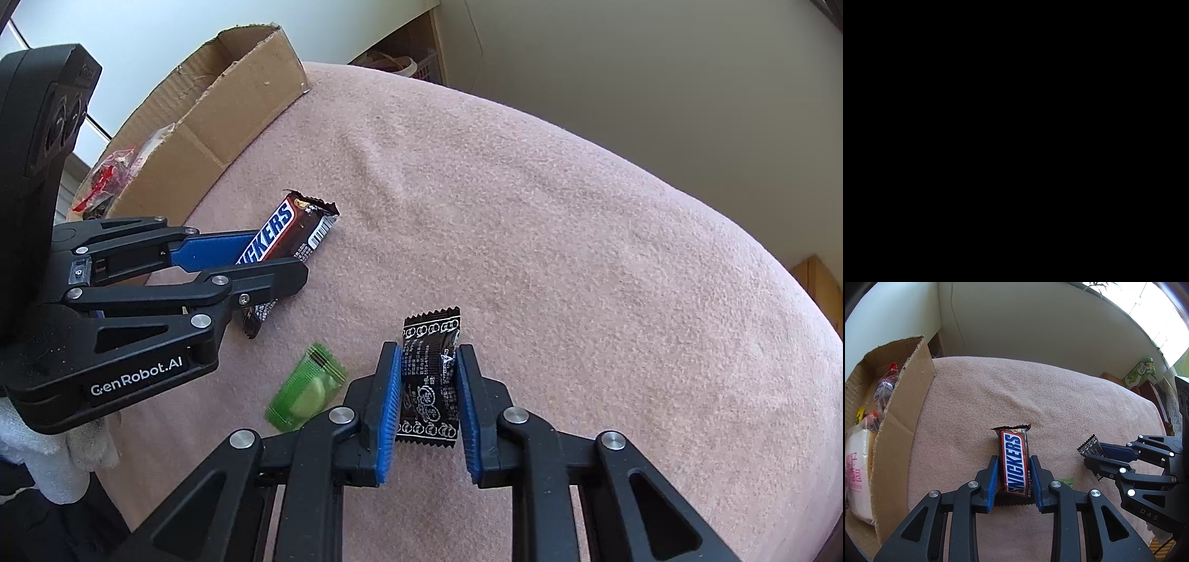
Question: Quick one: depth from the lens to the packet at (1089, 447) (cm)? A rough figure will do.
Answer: The estimated depth of the packet at (1089, 447) from the camera is 13 centimeters.

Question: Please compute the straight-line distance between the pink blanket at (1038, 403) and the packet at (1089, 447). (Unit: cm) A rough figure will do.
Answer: The direct distance between the pink blanket at (1038, 403) and the packet at (1089, 447) works out to 8 centimeters.

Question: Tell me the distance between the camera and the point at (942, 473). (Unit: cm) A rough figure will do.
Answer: The scene depth at the point at (942, 473) is 11 centimeters.

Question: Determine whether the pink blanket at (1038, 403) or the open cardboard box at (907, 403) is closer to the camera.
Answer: Out of the pink blanket at (1038, 403) and the open cardboard box at (907, 403), closest to the camera is the open cardboard box.

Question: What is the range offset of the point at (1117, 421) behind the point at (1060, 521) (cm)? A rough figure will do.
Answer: The point at (1117, 421) is farther from the camera than the point at (1060, 521) by 13 centimeters.

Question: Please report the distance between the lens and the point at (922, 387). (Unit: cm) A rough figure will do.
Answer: The distance from the camera to the point at (922, 387) comes out to 13 centimeters.

